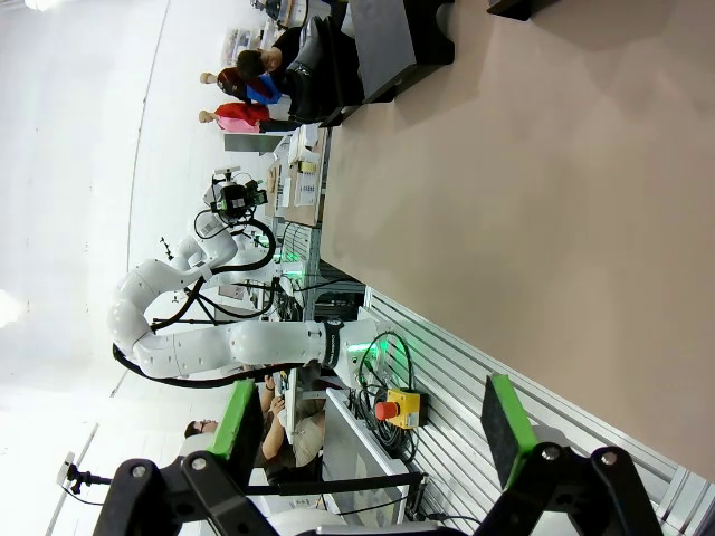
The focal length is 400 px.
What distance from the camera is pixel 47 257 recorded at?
3.915 meters

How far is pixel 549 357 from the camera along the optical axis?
1.126 ft

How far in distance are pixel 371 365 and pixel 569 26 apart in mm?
890

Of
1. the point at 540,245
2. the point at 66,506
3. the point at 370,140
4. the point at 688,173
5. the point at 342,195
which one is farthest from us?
the point at 66,506

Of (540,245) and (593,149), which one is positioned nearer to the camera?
(593,149)

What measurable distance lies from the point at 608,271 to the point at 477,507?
527mm

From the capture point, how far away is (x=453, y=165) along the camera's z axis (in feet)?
1.727

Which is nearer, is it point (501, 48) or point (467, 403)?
point (501, 48)

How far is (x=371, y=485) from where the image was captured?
67.5 centimetres

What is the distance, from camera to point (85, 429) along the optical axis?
3186mm

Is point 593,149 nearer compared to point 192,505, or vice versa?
point 192,505

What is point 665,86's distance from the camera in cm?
22.0

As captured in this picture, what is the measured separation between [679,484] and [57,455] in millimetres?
4211

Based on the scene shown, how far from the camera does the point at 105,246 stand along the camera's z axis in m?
4.213

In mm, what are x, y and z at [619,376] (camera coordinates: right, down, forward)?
(204, 79, 264)

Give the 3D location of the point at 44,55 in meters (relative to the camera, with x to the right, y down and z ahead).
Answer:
(-4.165, -2.924, 3.588)

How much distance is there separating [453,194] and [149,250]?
186.49 inches

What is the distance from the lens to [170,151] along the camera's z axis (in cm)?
449.9

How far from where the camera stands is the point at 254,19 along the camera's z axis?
4638 mm

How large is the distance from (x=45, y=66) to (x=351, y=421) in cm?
574.3

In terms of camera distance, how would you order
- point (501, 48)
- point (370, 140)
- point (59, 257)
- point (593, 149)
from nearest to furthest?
point (593, 149) < point (501, 48) < point (370, 140) < point (59, 257)

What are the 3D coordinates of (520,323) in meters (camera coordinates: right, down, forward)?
(0.164, 0.048, 0.388)

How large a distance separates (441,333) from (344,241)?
349 mm
